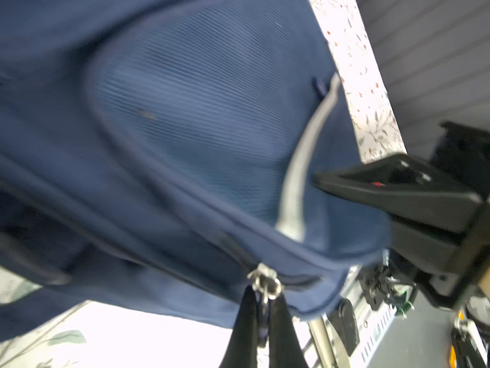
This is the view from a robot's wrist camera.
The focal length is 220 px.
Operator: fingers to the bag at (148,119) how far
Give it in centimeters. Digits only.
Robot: 8.4
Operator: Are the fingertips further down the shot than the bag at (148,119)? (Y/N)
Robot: Y
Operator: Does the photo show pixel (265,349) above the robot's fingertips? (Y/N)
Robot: N
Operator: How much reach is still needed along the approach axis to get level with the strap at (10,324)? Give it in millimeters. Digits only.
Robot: 32
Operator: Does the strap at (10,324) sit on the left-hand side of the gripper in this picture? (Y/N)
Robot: Y
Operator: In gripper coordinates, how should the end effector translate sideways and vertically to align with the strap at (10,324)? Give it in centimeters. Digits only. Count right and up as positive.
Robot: (-17.2, -7.0)
